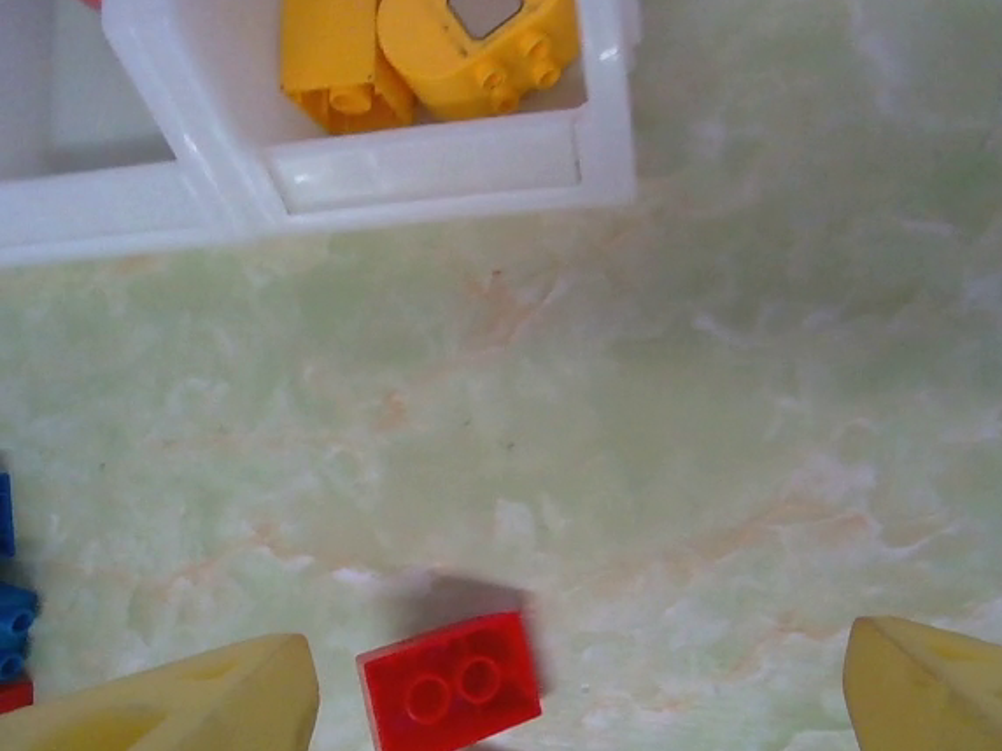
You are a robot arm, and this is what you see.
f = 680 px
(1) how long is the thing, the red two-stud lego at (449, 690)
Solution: 4.9 centimetres.
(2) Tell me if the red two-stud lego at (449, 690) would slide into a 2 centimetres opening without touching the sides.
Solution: No.
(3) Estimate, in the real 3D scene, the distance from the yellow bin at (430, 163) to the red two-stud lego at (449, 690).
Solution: 15.2 centimetres.
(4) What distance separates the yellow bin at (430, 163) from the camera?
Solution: 19.3 centimetres.
